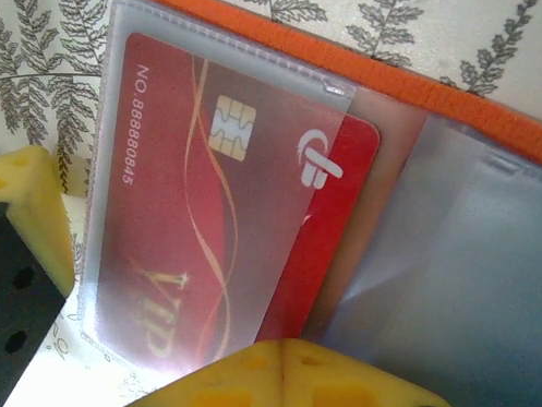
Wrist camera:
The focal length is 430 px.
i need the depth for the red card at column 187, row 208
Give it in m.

0.098 m.

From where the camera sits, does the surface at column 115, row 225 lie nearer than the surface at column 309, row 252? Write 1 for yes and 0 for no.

0

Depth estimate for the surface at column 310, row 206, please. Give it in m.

0.083 m.

